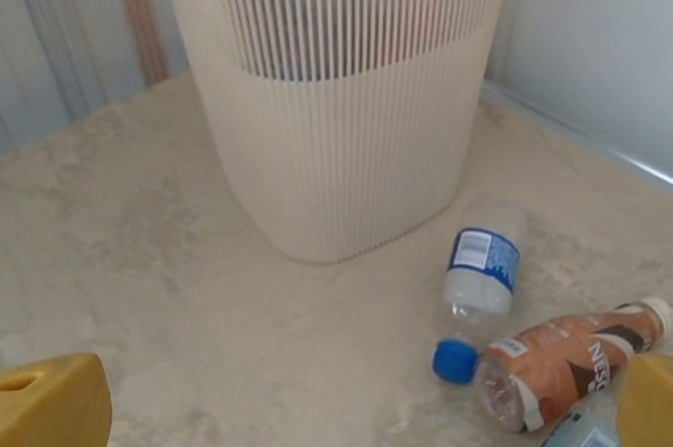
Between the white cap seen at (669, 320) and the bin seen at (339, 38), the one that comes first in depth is the bin.
